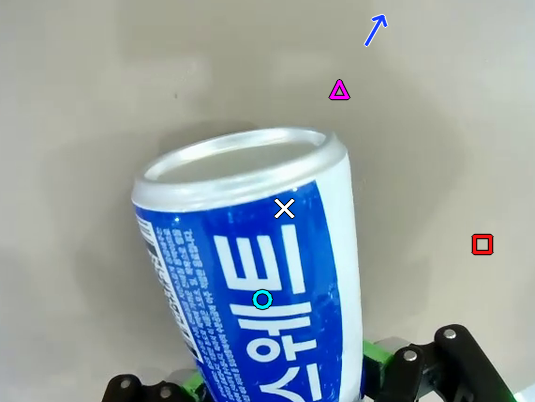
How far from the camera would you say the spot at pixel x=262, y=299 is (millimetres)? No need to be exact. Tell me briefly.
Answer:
It's 70 millimetres away.
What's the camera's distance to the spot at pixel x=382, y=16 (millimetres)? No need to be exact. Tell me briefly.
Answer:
The spot at pixel x=382, y=16 sits about 91 millimetres away.
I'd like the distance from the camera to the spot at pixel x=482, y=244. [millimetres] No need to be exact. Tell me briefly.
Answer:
Looks like 139 millimetres.
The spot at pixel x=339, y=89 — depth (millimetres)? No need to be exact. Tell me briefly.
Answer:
Approximately 98 millimetres.
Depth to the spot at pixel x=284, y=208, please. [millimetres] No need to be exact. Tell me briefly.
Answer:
Its depth is about 67 millimetres.
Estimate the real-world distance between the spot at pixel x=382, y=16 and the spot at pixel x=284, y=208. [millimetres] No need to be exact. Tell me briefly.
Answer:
Estimated: 71 millimetres.
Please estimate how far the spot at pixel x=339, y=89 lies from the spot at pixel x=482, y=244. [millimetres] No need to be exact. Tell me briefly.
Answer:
About 105 millimetres, straight-line.
